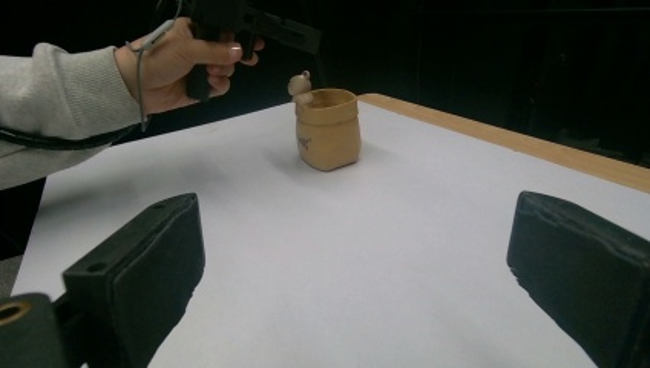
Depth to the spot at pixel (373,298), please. Approximately 22.6 cm.
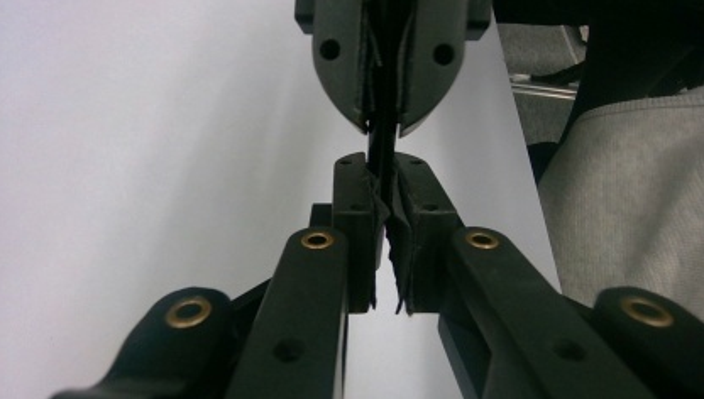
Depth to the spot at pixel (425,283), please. Approximately 8.6 cm.
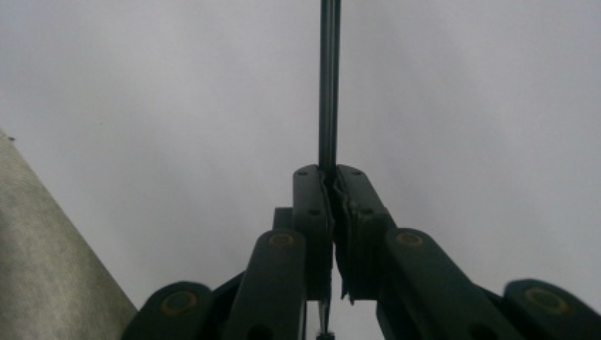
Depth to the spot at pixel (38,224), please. Approximately 22.3 cm.
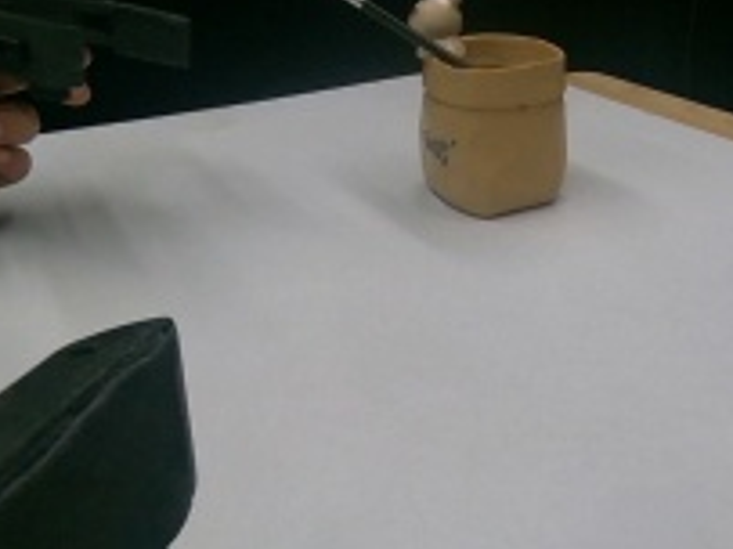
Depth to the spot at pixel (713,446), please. Approximately 23.2 cm.
